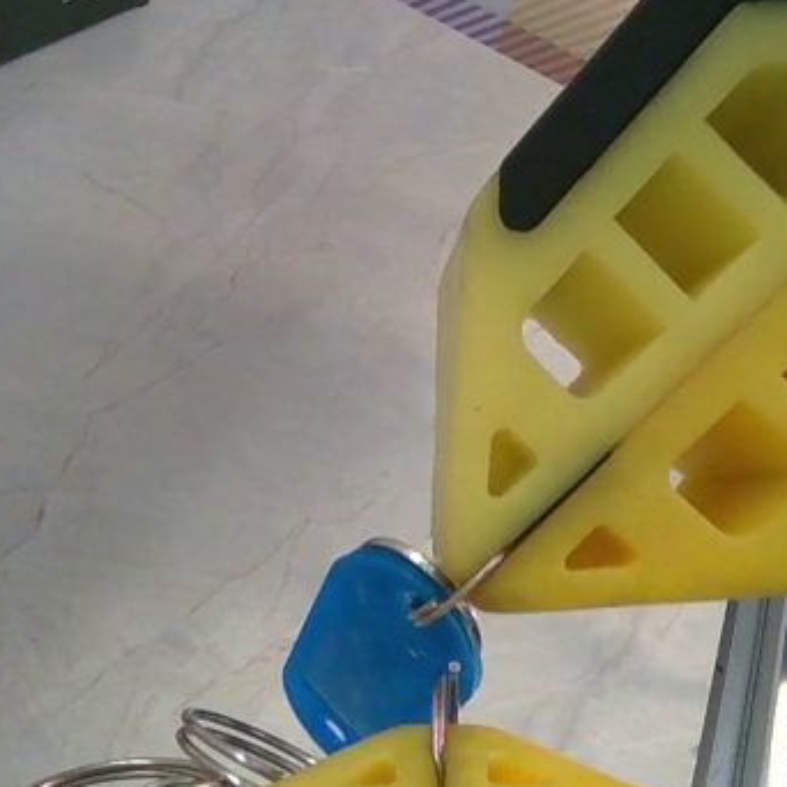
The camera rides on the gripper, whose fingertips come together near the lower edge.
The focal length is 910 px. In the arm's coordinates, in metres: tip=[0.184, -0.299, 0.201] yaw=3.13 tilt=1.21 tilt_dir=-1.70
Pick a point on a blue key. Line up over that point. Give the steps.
Blue key: pixel (364, 663)
Spot straight below the gripper: below the picture
Gap right in the picture ≈ -0.006 m
Gap up in the picture ≈ 0.017 m
Picture right, in the arm's axes = (cos(yaw), sin(yaw)) = (cos(3.13), sin(3.13)) = (-1.000, 0.012)
Picture up, in the arm's axes = (-sin(yaw), cos(yaw)) = (-0.012, -1.000)
Move = gap right · picture right + gap up · picture up = -0.006 · (-1.000, 0.012) + 0.017 · (-0.012, -1.000) = (0.006, -0.017) m
Goal = tip + move = (0.184, -0.299) + (0.006, -0.017) = (0.190, -0.316) m
Distance to move = √(0.006² + (-0.017)²) = 0.018 m
Lined up before the move (within 0.02 m)? 0.018 < 0.02, so yes
